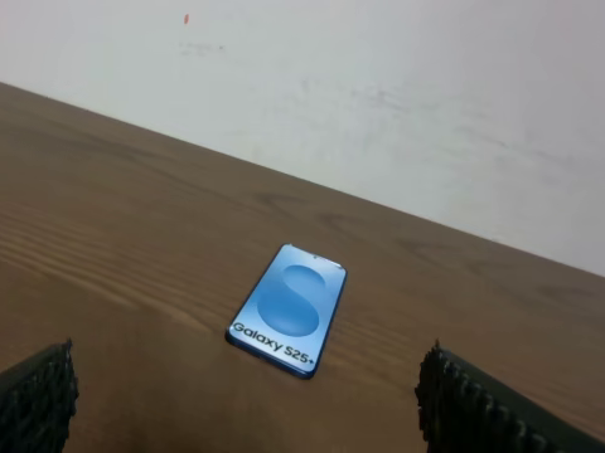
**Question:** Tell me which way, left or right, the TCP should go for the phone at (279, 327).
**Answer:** right

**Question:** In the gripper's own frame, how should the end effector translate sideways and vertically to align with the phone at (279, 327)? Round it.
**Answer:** 2 centimetres right, then 15 centimetres down

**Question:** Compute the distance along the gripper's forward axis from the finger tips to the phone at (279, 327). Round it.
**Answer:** approx. 19 centimetres

